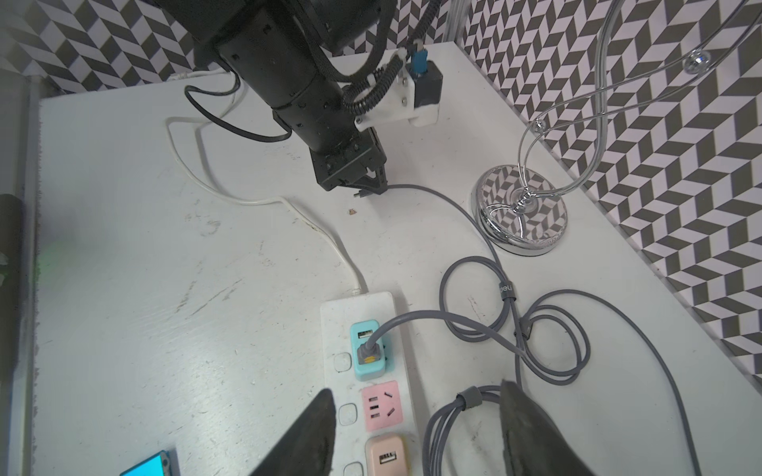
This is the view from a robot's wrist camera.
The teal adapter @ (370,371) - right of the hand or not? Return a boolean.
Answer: false
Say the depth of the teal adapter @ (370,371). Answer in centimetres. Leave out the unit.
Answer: 23.4
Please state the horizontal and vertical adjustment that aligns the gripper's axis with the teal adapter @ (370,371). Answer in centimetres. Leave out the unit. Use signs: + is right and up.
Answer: -2.5, -10.8
